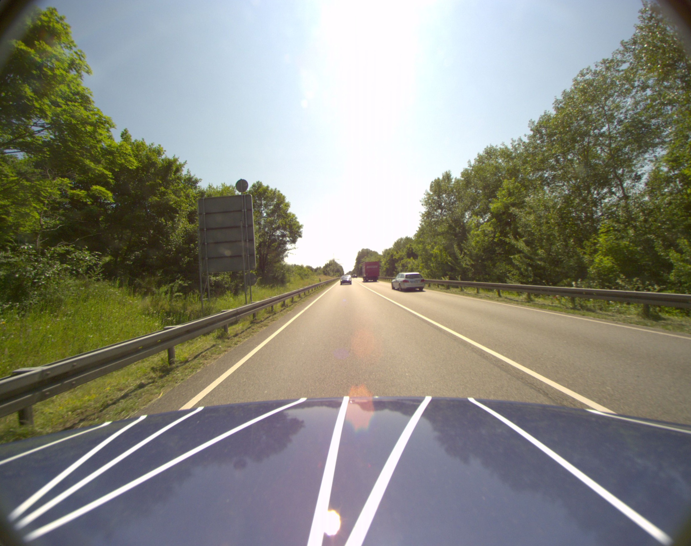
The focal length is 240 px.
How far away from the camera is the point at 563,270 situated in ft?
40.0

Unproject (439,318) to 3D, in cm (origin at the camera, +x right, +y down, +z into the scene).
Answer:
(328, 152, 860)

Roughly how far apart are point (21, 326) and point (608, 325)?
48.1ft

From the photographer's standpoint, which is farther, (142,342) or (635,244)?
(635,244)

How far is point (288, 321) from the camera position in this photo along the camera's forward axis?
29.2 ft

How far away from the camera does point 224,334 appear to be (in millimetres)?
6336

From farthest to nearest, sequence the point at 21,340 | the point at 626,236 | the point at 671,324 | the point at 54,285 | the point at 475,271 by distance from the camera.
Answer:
the point at 475,271
the point at 626,236
the point at 54,285
the point at 671,324
the point at 21,340

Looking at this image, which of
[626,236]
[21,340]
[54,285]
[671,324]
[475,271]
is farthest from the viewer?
[475,271]

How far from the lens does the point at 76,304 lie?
6831mm

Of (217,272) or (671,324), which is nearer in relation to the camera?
(671,324)

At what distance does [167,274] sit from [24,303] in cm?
584

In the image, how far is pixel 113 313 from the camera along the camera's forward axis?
7.15 meters

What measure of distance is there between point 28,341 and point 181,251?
9.17 metres

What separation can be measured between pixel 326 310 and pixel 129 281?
8.90 meters

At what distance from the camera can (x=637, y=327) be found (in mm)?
6009

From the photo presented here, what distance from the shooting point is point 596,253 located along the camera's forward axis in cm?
1204

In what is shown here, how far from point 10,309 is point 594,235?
2114 centimetres

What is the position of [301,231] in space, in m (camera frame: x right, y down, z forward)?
(-5.19, -5.00, 27.74)

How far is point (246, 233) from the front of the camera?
425 inches

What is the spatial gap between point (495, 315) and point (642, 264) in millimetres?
6354

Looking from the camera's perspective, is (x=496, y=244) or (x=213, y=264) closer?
(x=213, y=264)

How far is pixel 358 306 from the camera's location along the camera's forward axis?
1238 centimetres

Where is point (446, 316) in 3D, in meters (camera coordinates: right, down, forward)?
(3.66, 1.48, 8.87)
